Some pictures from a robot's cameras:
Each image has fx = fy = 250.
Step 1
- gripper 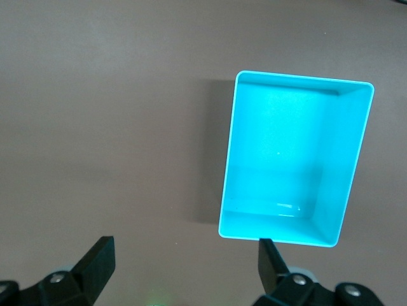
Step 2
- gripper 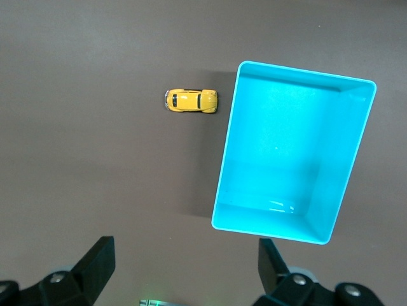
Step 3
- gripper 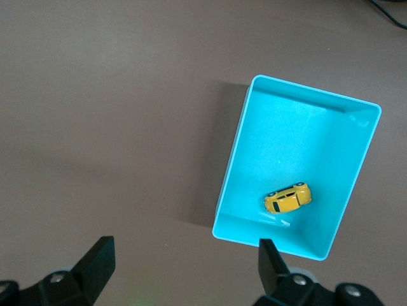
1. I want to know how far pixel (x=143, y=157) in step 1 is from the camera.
569 mm.
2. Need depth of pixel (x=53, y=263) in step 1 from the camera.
632 mm.
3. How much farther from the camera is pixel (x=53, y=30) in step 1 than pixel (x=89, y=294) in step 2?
399 mm.
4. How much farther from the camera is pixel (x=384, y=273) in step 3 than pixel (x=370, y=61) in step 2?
105 mm.
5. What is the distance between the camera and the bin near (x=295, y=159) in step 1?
562 mm.
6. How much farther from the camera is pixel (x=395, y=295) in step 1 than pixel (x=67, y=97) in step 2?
85 mm.
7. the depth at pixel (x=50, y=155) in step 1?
573 mm.
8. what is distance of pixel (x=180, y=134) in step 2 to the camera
558 mm.
